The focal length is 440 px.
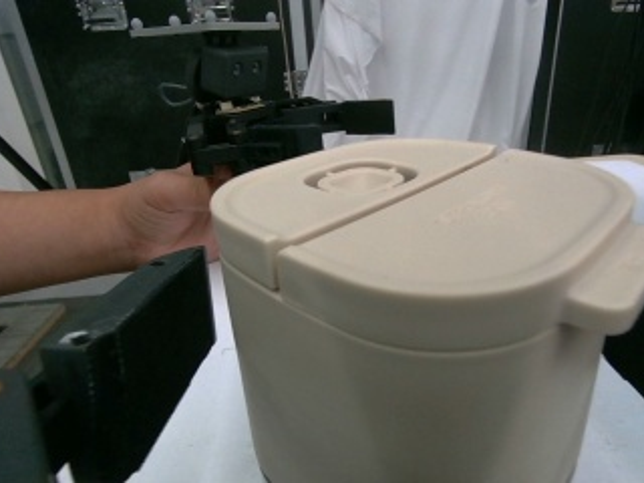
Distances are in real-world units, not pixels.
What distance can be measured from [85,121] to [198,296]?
6.284 feet

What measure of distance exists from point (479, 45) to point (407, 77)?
0.286 metres

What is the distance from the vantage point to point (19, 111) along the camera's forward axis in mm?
1922

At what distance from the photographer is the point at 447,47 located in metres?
1.599

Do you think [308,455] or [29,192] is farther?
[29,192]

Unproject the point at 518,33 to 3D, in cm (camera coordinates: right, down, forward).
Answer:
(71.3, -75.8, 152.1)

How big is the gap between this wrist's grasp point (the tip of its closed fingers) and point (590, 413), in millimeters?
135

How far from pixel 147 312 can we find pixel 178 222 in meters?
0.232

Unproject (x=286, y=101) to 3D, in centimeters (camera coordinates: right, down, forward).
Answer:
(-2.5, -10.2, 32.3)

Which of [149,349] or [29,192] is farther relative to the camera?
[29,192]

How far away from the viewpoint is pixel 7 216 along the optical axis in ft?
0.995

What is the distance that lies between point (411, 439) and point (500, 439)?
1.2cm

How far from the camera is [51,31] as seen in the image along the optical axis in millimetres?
1604

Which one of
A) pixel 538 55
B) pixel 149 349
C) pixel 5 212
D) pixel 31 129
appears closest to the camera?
pixel 149 349

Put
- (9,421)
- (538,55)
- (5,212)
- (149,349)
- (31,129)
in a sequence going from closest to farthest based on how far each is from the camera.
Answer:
1. (9,421)
2. (149,349)
3. (5,212)
4. (538,55)
5. (31,129)

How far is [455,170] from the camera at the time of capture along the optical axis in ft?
0.274

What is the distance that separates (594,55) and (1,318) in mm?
2319

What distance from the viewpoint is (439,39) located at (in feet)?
5.239

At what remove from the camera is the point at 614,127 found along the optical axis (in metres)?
1.683

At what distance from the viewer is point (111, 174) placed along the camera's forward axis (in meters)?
1.823

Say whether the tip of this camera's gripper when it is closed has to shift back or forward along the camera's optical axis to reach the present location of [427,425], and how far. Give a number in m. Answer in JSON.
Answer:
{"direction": "back", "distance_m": 0.053}

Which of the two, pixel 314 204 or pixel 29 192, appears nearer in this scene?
pixel 314 204

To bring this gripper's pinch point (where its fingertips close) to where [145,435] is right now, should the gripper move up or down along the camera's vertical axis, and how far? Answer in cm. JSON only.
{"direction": "down", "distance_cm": 2.6}

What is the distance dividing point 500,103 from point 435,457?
1786 mm

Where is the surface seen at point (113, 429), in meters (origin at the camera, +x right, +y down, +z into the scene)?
(-0.031, 0.028, 0.068)

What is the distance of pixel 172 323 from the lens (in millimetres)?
83

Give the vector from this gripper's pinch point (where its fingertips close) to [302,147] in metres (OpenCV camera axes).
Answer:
(-0.028, -0.053, 0.107)
